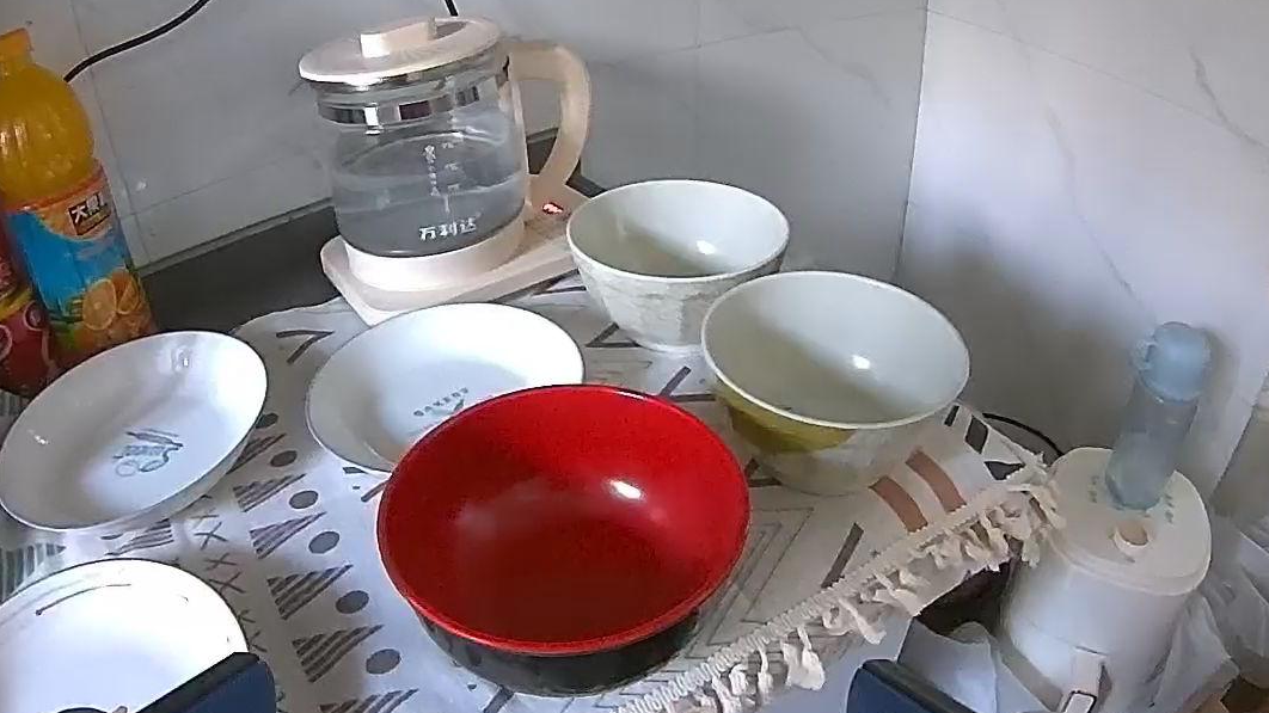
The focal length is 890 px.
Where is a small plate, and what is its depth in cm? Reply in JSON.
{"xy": [445, 385], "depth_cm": 59.6}
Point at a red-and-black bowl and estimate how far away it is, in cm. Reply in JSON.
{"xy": [564, 534], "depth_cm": 46.3}
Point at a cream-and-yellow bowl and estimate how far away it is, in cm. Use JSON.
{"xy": [833, 373], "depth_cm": 55.7}
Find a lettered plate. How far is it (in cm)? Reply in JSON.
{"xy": [134, 432], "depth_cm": 59.0}
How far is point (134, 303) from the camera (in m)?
0.631
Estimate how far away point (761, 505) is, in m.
0.498
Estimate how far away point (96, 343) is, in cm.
61.6
